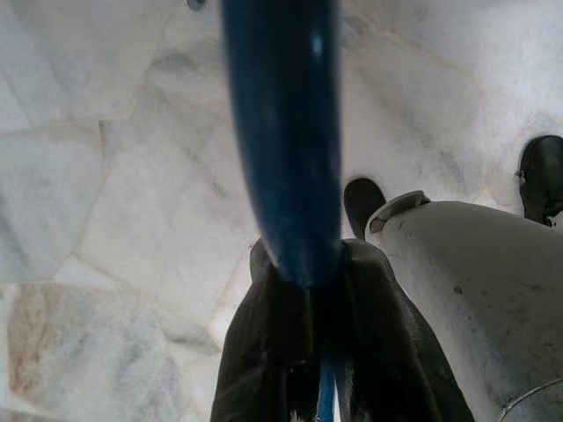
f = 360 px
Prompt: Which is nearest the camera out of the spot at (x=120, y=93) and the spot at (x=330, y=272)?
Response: The spot at (x=330, y=272)

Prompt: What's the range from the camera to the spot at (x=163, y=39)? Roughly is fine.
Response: 65 cm

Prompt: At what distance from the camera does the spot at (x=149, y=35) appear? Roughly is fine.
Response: 66 cm

